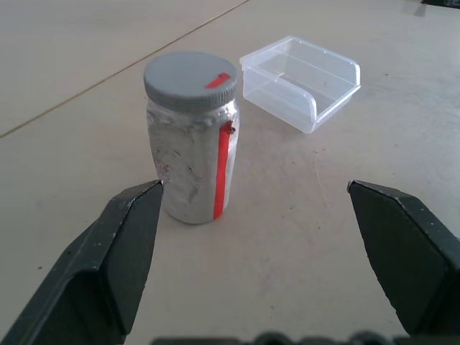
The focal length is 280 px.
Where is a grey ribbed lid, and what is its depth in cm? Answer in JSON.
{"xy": [181, 79], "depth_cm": 13.8}
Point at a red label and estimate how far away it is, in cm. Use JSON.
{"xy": [224, 77], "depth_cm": 14.4}
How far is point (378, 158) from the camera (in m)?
0.263
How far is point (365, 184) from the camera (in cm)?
9.3
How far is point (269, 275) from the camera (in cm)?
17.9
